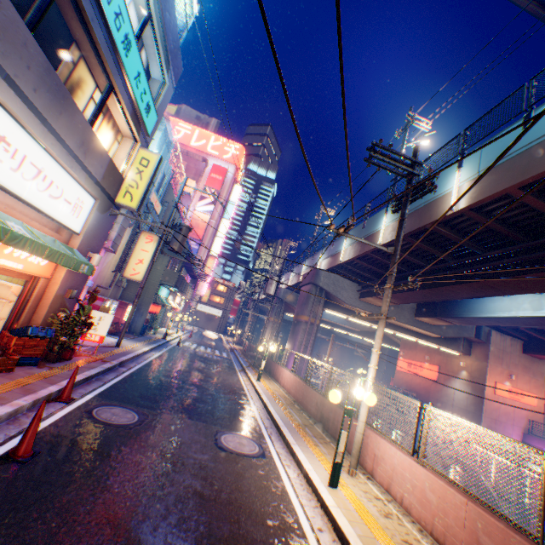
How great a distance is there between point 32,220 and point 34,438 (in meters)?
5.37

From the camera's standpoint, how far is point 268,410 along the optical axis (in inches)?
428

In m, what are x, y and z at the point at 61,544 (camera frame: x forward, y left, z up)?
(3.13, 2.42, -3.12)

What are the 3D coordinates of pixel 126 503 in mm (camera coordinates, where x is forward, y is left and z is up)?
(4023, 2156, -3414)

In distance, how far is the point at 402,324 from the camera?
945 inches

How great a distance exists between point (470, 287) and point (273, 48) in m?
15.0

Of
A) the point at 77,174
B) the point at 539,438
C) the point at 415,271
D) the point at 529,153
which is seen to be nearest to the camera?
the point at 77,174

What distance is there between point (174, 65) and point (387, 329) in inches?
982

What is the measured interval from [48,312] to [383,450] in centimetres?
1051

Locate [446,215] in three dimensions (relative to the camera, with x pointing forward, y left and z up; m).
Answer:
(11.12, -7.10, 2.31)

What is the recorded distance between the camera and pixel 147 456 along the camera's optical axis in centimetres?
538

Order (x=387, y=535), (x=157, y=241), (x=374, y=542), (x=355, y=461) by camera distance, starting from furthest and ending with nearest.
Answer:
(x=157, y=241) → (x=355, y=461) → (x=387, y=535) → (x=374, y=542)

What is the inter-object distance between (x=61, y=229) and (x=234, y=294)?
61.0 metres

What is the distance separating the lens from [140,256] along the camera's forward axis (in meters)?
17.9

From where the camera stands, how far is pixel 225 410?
9.61 metres

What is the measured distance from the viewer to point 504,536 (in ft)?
13.4

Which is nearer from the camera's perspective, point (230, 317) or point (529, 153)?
point (529, 153)

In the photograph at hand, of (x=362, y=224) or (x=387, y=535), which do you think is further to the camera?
(x=362, y=224)

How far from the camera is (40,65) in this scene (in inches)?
218

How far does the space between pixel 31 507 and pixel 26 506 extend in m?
0.06

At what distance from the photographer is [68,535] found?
3264 millimetres

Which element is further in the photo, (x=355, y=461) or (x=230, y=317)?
(x=230, y=317)

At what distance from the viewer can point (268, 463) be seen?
664 cm
